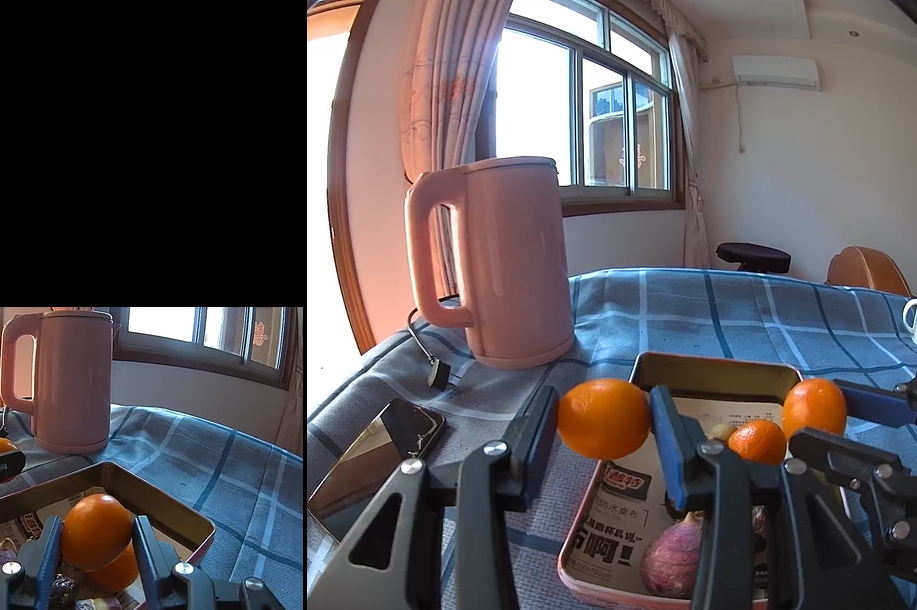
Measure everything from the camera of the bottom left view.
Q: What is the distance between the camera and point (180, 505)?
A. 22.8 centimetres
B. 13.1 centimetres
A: A
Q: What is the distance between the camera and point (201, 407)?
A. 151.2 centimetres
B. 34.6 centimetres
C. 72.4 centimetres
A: A
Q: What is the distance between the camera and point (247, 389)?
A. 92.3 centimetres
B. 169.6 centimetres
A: B
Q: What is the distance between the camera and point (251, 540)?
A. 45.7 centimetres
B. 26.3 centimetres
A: B
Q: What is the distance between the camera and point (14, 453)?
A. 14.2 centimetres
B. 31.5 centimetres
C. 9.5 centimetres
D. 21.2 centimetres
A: A
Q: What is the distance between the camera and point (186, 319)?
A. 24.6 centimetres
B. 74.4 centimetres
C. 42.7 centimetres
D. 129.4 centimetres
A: D
